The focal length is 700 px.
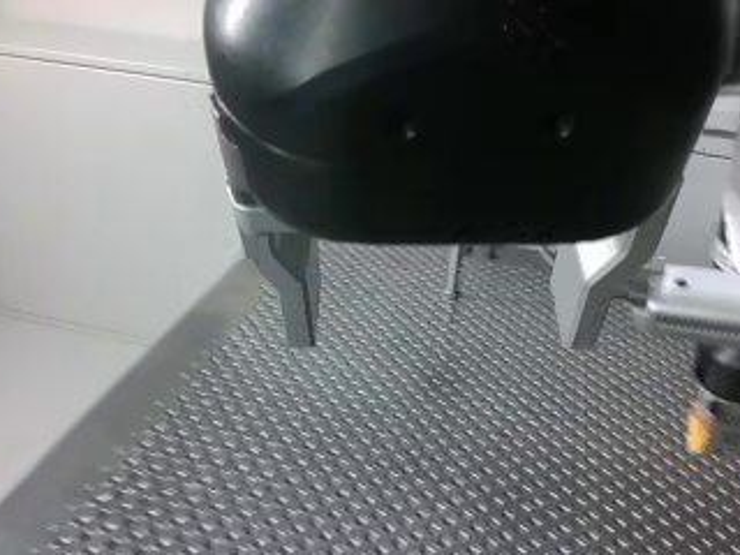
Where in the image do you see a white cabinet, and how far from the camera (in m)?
(84,197), 1.632 m

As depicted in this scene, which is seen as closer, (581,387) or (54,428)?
(581,387)

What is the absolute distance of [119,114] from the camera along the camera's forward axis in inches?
59.06

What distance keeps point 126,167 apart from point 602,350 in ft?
3.90

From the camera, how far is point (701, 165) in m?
1.20

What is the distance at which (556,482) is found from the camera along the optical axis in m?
0.54

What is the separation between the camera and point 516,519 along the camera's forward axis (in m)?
0.50

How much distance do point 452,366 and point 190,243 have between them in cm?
106.9

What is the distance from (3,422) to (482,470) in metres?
1.37

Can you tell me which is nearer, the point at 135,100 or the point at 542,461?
the point at 542,461

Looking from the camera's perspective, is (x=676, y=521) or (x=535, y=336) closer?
(x=676, y=521)

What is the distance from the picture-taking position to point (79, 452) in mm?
537

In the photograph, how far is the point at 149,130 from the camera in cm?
149.9

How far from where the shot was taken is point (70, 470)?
1.701 ft

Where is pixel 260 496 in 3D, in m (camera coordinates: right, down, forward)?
(-0.080, 0.159, 0.510)

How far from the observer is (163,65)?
4.708 feet

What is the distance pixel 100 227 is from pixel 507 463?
1.35 m

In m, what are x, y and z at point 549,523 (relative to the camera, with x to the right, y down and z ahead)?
(0.130, 0.178, 0.501)
